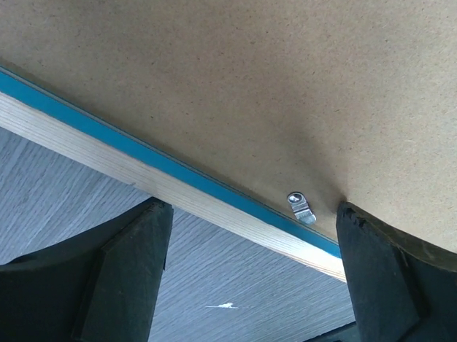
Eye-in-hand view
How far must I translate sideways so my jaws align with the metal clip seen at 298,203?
2.1 cm right or so.
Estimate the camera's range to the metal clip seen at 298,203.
I'd estimate 14.9 cm.
